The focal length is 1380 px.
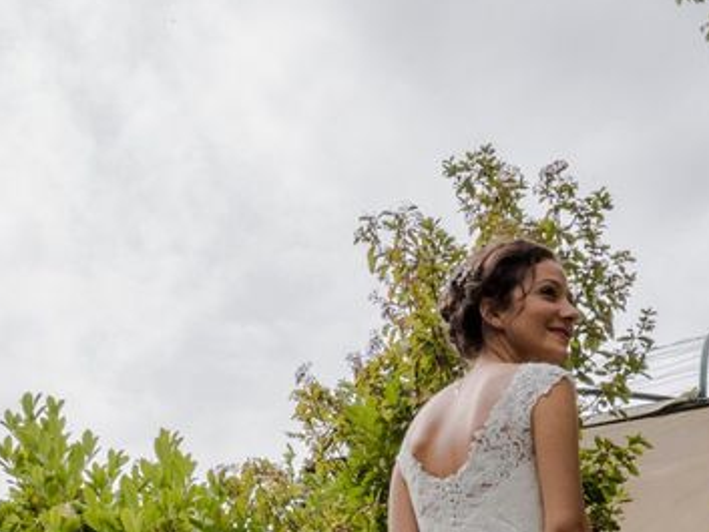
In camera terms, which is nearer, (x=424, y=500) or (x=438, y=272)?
(x=424, y=500)

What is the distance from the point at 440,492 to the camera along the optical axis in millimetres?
3338

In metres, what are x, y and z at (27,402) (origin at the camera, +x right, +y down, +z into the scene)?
(-1.46, 0.61, 6.18)

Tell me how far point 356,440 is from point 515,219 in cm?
119

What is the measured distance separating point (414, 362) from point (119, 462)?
4.79 feet

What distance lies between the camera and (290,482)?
6.30 meters

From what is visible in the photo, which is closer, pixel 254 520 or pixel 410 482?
pixel 410 482

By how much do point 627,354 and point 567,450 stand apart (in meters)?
2.59

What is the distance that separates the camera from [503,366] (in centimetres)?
341

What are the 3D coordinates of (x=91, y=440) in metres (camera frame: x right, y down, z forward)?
(-1.18, 0.78, 6.19)

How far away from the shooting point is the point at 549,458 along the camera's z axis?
125 inches

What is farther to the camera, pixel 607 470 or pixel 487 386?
pixel 607 470

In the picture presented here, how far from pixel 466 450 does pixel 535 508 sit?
8.6 inches

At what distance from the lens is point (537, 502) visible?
323 cm

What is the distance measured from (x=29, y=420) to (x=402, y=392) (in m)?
1.75

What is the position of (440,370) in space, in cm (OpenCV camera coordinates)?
(35, 42, 560)

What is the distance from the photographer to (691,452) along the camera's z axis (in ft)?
30.3

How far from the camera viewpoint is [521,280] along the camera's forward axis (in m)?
3.58

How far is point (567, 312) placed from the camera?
142 inches

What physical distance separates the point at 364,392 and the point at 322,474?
429 mm

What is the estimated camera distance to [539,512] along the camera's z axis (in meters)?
3.23
